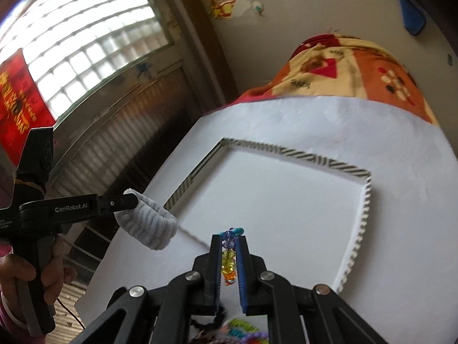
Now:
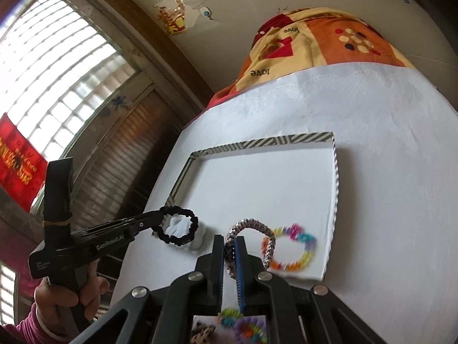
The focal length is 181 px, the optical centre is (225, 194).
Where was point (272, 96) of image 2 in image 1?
[309, 111]
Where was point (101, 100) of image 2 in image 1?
[125, 62]
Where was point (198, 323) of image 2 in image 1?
[204, 331]
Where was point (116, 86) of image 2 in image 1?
[145, 52]
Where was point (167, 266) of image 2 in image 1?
[166, 261]
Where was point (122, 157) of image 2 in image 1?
[130, 127]
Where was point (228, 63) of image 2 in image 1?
[262, 63]
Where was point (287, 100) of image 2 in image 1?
[324, 120]
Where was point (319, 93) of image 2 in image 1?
[354, 124]
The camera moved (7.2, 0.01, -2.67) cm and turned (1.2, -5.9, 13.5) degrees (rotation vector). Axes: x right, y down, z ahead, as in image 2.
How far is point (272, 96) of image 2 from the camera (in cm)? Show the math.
Match in image 1: (309, 111)
Lens distortion: too large to triangulate
Depth by eye ~ 37.1 cm
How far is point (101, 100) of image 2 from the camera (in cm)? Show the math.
Match in image 1: (125, 62)
Lens distortion: too large to triangulate
Depth by eye ~ 44.0 cm
